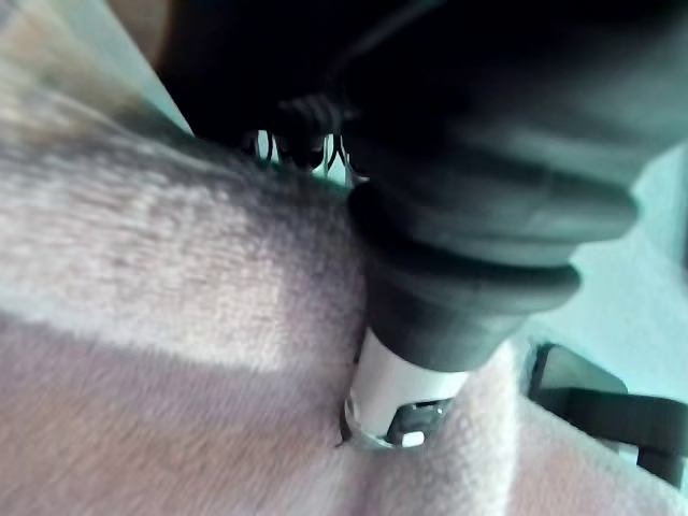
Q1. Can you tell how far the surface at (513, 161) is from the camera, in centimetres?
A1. Approx. 6.2 centimetres.

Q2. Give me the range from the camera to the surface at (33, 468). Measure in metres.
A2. Approx. 0.107 metres.

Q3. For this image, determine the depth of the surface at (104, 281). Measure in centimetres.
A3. Approx. 11.3 centimetres.

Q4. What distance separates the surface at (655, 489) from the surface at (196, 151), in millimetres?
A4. Approx. 239 millimetres.

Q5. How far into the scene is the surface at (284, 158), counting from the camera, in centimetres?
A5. Approx. 13.9 centimetres.

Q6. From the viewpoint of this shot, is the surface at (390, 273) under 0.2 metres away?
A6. Yes.

